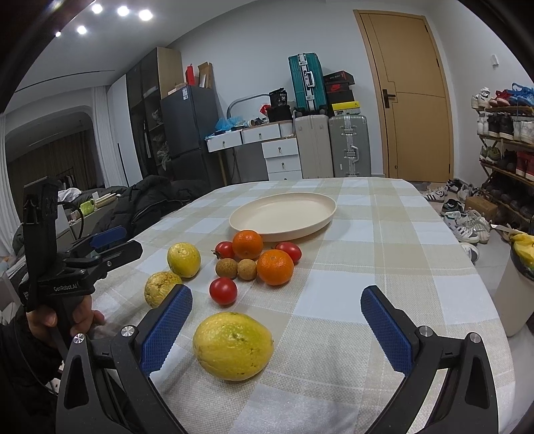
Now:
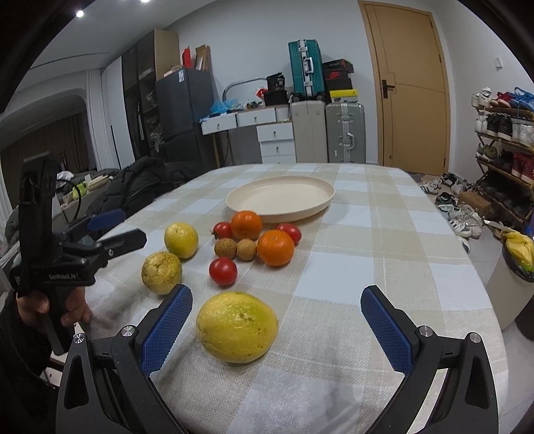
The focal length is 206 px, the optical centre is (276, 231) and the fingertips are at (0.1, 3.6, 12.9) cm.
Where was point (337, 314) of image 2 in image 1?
[336, 333]
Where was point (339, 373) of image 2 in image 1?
[336, 391]
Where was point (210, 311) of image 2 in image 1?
[205, 331]
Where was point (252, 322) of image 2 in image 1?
[244, 342]
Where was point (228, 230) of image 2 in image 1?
[230, 250]
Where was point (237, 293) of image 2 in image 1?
[232, 314]
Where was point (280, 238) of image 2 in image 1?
[279, 258]
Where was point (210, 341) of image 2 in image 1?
[205, 359]
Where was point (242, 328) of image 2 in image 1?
[235, 348]
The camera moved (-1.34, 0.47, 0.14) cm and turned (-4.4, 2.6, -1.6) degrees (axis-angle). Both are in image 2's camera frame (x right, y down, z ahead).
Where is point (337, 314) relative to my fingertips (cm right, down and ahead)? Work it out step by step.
Match in image 1: (336, 333)
Lens distortion: noticeable, but triangulation still works here
With the camera's turn undone = (336, 333) rotated by (4.4, -2.6, 1.6) degrees = (322, 314)
Shift in x = 322 - 337 = -15 px
Pixels from centre = 322 - 276 = 46 px
Depth = (focal length * move right - pixels from centre * move ahead) / shift = (206 * (-1.34) - 46 * 0.14) / (-15) = (-276.04 - 6.44) / (-15) = -282.48 / (-15) = 18.8 cm
Right of the camera ≈ 6.1 cm
Down from the camera ≈ 8.4 cm
From the fingertips = (right, down, depth) - fingertips = (6.1, 8.4, 18.8) - (0.1, 3.6, 12.9) = (6.0, 4.8, 5.9) cm
Between the fingers? no
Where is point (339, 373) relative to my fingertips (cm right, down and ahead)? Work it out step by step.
Match in image 1: (336, 391)
Lens distortion: noticeable, but triangulation still works here
With the camera's turn undone = (336, 391) rotated by (4.4, -2.6, 1.6) degrees = (319, 367)
Shift in x = 319 - 339 = -20 px
Pixels from centre = 319 - 276 = 43 px
Depth = (focal length * move right - pixels from centre * move ahead) / shift = (206 * (-1.34) - 43 * 0.14) / (-20) = (-276.04 - 6.02) / (-20) = -282.06 / (-20) = 14.1 cm
Right of the camera ≈ 5.5 cm
Down from the camera ≈ 12.3 cm
From the fingertips = (right, down, depth) - fingertips = (5.5, 12.3, 14.1) - (0.1, 3.6, 12.9) = (5.4, 8.7, 1.2) cm
Between the fingers? no
